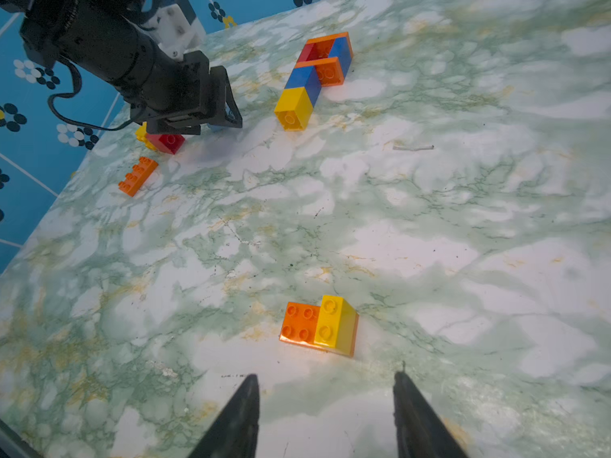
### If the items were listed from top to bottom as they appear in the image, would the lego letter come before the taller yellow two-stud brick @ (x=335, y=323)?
yes

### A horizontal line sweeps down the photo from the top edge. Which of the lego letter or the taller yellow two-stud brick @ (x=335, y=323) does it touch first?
the lego letter

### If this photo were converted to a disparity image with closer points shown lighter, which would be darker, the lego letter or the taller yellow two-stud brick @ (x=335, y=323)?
the lego letter

